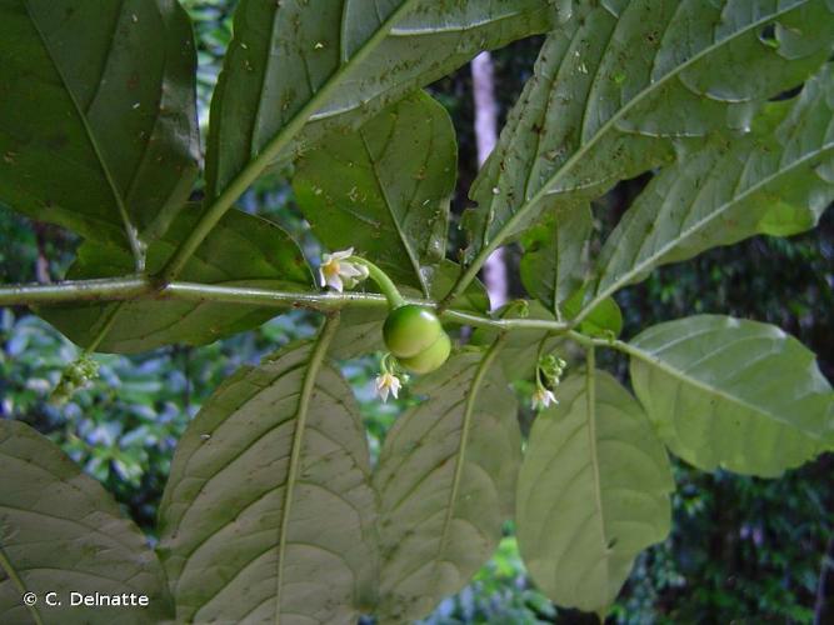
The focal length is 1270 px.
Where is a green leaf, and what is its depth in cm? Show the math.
Location: (209, 265)
Opposite edges: (54, 325), (299, 250)
Size in the image = sqrt((299 - 54)**2 + (325 - 250)**2) = 256 px
Real size ~ 5.2 cm
Depth = focal length * real size / size in the image = 1270 * 5.2 / 256 = 25.8 cm
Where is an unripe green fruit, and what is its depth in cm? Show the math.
Location: (410, 330)
Opposite edges: (385, 341), (438, 319)
Size in the image = sqrt((438 - 385)**2 + (341 - 319)**2) = 57 px
Real size ~ 1.1 cm
Depth = focal length * real size / size in the image = 1270 * 1.1 / 57 = 24.5 cm
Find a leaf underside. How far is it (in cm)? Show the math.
Location: (592, 494)
Opposite edges: (577, 606), (604, 374)
Size in the image = sqrt((604 - 577)**2 + (606 - 374)**2) = 234 px
Real size ~ 6.2 cm
Depth = focal length * real size / size in the image = 1270 * 6.2 / 234 = 33.6 cm
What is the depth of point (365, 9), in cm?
23.6
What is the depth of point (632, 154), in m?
0.27
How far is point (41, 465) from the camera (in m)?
0.26
